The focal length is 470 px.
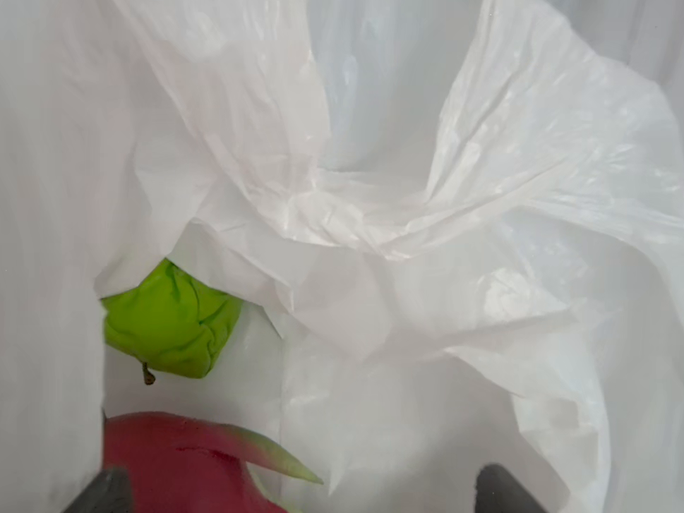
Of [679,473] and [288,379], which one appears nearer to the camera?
[679,473]

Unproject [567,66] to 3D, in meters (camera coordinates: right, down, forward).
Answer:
(0.061, -0.049, 0.133)

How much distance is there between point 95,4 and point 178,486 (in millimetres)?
163

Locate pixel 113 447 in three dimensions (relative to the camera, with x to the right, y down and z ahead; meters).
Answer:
(-0.093, 0.071, 0.189)

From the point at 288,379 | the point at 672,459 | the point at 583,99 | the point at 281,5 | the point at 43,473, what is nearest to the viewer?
the point at 43,473

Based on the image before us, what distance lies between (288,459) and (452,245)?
0.118 meters

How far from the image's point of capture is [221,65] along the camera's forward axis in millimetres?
107

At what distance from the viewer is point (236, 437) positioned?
207 mm

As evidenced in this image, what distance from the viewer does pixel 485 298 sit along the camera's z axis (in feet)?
0.515

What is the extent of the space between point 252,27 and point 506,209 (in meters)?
0.089

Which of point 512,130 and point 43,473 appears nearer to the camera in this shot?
point 43,473

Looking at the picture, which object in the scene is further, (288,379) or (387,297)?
(288,379)

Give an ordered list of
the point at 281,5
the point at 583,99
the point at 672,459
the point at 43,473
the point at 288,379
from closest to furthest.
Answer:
the point at 43,473 → the point at 281,5 → the point at 583,99 → the point at 672,459 → the point at 288,379

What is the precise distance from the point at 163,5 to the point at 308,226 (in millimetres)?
70

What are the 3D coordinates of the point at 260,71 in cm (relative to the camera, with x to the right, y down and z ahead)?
(-2.1, -4.3, 11.4)

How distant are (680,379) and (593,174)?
0.065 metres

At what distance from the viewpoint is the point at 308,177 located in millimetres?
137

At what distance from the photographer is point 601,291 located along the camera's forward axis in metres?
0.168

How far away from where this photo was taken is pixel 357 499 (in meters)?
0.248

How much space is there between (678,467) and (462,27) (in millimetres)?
138

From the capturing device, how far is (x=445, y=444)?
0.256 m

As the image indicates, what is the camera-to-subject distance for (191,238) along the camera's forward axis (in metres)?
0.176

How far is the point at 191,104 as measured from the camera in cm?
11.3
